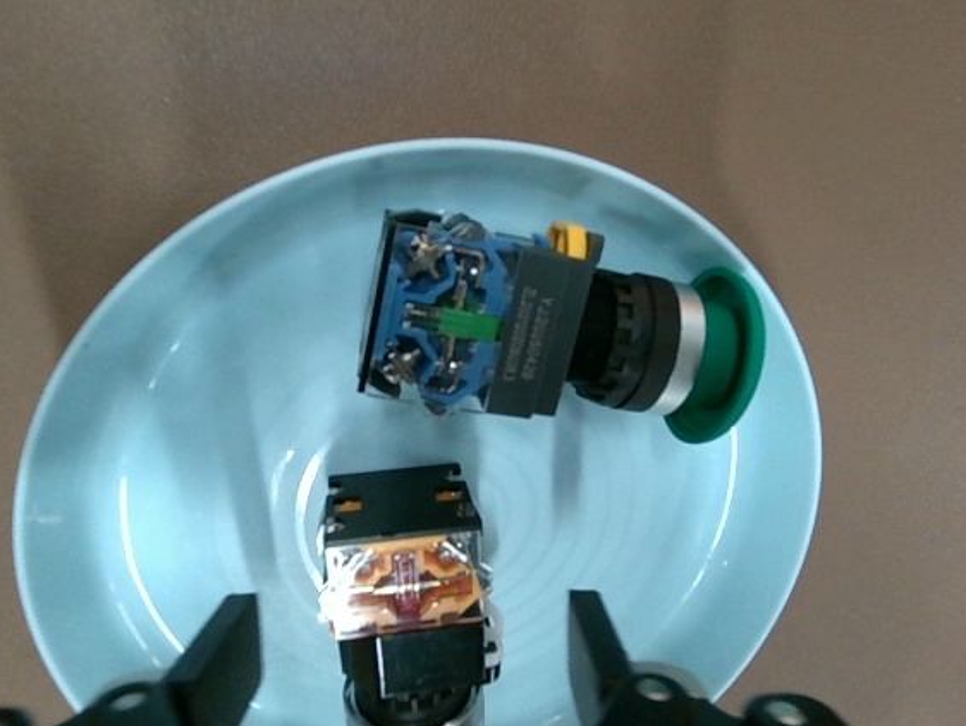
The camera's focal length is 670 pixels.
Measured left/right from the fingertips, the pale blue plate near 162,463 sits 6 centimeters left.
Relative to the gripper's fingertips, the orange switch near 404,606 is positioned 0 centimeters left, 1 centimeter up and 2 centimeters back.
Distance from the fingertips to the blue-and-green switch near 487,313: 8 centimeters.
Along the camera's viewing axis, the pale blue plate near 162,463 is 15 centimeters out.
